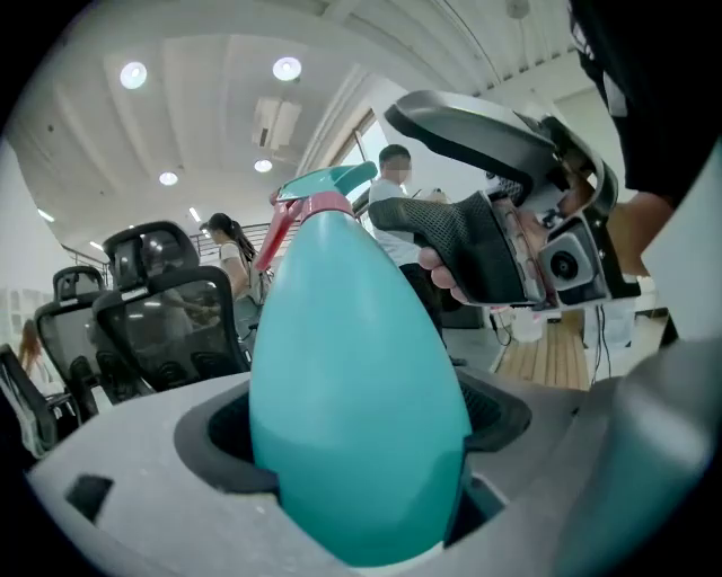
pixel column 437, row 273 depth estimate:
11.2 cm.
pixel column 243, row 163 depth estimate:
377.8 cm.
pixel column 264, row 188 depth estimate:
470.7 cm.
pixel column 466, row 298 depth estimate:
10.5 cm.
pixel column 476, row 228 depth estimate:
10.3 cm.
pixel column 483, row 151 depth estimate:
4.9 cm.
